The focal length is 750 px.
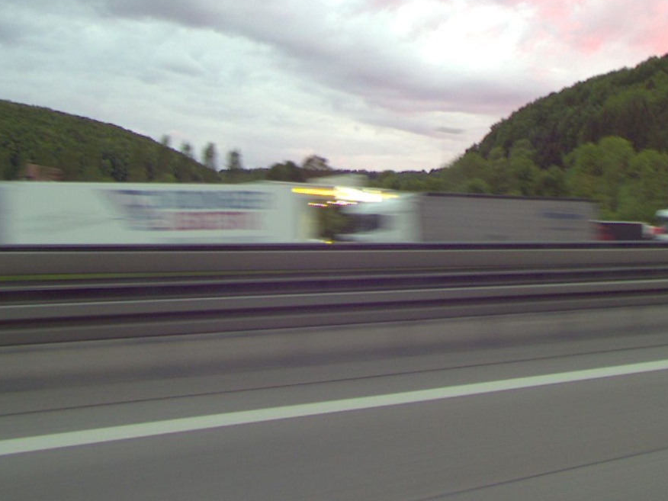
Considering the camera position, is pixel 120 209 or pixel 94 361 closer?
pixel 94 361

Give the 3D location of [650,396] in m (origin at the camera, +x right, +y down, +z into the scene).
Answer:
(2.82, 1.25, 6.68)

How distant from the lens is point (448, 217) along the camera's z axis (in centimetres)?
4036

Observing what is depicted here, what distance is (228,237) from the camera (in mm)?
34538

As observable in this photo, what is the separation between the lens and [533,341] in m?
9.33

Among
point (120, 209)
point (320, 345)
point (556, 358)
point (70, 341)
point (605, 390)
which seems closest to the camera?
point (70, 341)

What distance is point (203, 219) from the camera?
1340 inches

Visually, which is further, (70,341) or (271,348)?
(271,348)

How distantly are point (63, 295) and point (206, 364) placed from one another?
1979 millimetres

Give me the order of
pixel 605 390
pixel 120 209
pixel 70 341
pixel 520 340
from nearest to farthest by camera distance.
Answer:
pixel 70 341 → pixel 605 390 → pixel 520 340 → pixel 120 209

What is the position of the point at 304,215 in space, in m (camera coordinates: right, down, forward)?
(-1.41, -1.66, 36.31)

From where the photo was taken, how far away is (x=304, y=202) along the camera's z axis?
36.4 meters

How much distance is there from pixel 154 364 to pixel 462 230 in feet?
112

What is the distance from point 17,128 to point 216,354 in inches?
991

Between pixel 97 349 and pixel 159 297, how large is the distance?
2.53 m

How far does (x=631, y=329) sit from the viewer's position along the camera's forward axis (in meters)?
10.8

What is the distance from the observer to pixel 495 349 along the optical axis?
914 cm

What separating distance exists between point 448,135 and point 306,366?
1251 inches

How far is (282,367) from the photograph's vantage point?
25.7 ft

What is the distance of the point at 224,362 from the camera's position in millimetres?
8050

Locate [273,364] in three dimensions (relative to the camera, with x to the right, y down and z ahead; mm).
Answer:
(-633, 1144, 7956)

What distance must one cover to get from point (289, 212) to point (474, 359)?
28.0 m

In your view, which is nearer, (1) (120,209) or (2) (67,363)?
(2) (67,363)
